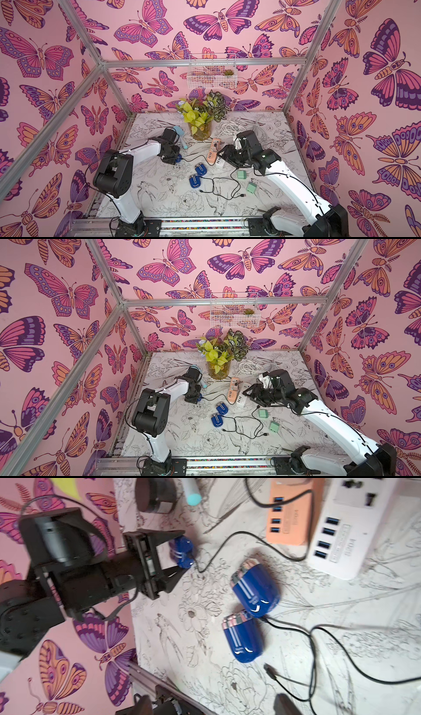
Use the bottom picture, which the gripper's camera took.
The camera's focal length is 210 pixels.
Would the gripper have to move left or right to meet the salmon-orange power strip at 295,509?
Right.
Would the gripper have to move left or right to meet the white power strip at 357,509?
Right.
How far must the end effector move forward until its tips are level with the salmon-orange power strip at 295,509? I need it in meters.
0.178m.
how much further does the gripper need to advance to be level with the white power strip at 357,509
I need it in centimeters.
13.6cm.
